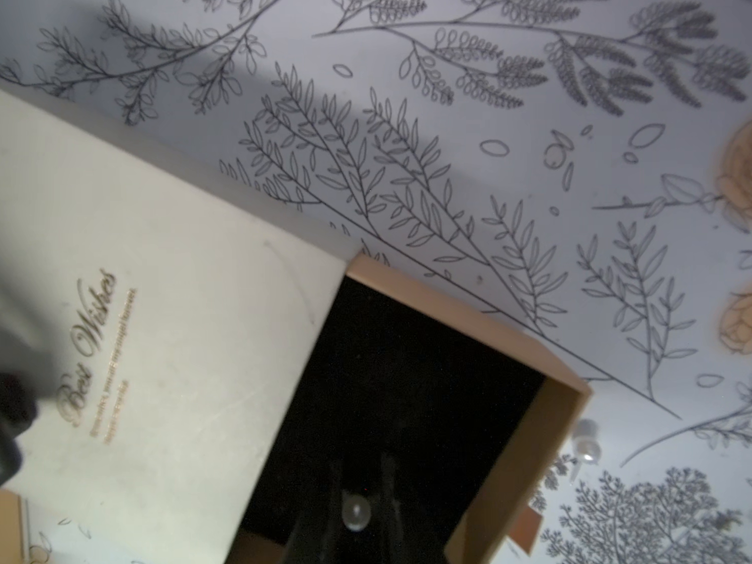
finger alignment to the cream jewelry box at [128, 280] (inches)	left 2.1; up 2.1
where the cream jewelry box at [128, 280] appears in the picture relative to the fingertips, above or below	above
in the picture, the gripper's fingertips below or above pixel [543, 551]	above
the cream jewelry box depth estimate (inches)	3.1
